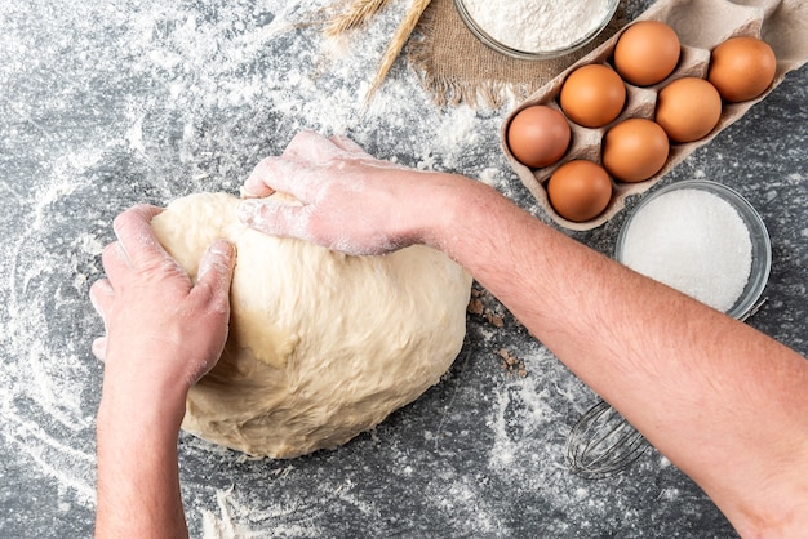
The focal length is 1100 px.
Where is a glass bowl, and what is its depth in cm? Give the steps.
Pixel: (751, 227)
Edges: (652, 194), (769, 271)
Apparent span = √((769 - 652)² + (271 - 194)²) = 140 px
Actual span ≈ 10.3 cm
Depth = focal length · actual span / apparent span = 1100 · 10.3 / 140 = 80.9 cm
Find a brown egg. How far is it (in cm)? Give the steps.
Pixel: (688, 108)
Edges: (662, 128), (715, 89)
Apparent span = √((715 - 662)² + (128 - 89)²) = 66 px
Actual span ≈ 4.5 cm
Depth = focal length · actual span / apparent span = 1100 · 4.5 / 66 = 75.0 cm
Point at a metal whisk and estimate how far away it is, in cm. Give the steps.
Pixel: (608, 437)
Edges: (572, 471), (763, 301)
Apparent span = √((763 - 572)² + (471 - 301)²) = 256 px
Actual span ≈ 19.1 cm
Depth = focal length · actual span / apparent span = 1100 · 19.1 / 256 = 82.1 cm
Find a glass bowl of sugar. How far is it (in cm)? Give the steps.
Pixel: (700, 244)
Edges: (631, 213), (768, 276)
Apparent span = √((768 - 631)² + (276 - 213)²) = 151 px
Actual span ≈ 11.0 cm
Depth = focal length · actual span / apparent span = 1100 · 11.0 / 151 = 80.1 cm
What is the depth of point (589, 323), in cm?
62.4
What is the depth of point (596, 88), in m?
0.76
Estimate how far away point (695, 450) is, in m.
0.61
